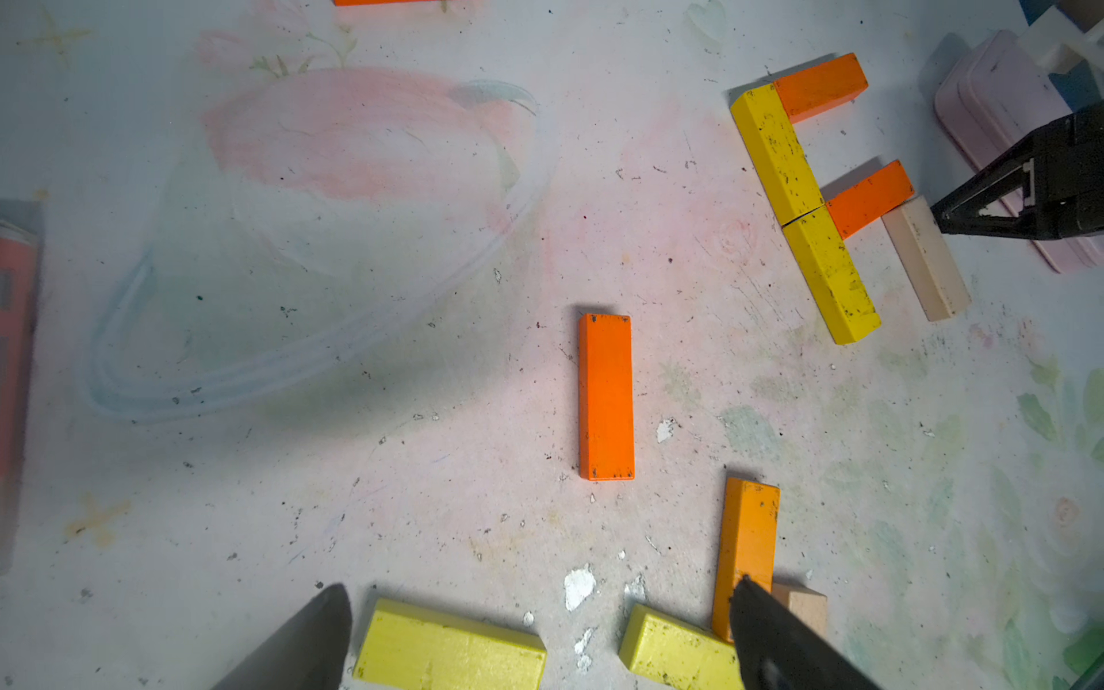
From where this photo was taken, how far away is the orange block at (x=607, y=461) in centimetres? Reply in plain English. Close to 21.5 cm.
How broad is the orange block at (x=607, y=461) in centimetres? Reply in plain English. I'd estimate 3.1 cm.
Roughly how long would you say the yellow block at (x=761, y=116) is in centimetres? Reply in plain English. Roughly 8.7 cm at its longest.
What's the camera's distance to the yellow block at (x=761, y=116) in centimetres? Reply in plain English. Maybe 26.5 cm.
